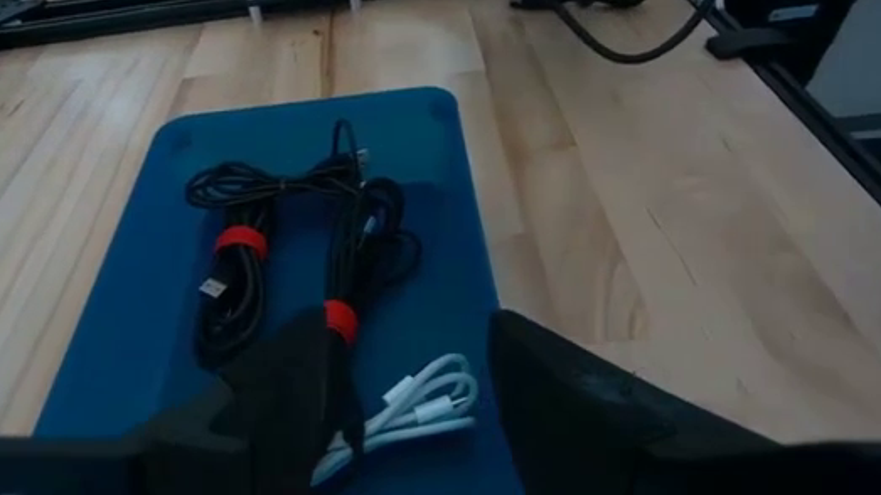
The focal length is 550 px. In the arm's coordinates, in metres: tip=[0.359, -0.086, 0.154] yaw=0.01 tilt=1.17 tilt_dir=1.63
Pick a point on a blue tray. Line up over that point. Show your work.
Blue tray: pixel (437, 489)
Spot straight below the gripper: below the image
Offset right in the image ≈ 0.002 m
Offset up in the image ≈ 0.034 m
Image right, in the arm's axes = (cos(yaw), sin(yaw)) = (cos(0.01), sin(0.01)) = (1.000, 0.010)
Image up, in the arm's axes = (-sin(yaw), cos(yaw)) = (-0.010, 1.000)
Move = offset right × image right + offset up × image up = 0.002 × (1.000, 0.010) + 0.034 × (-0.010, 1.000) = (0.002, 0.034) m
New position = tip + move = (0.359, -0.086) + (0.002, 0.034) = (0.361, -0.052) m
Length of the move = √(0.002² + 0.034²) = 0.034 m
Already lined up (within 0.02 m)? 0.034 ≥ 0.02, so no
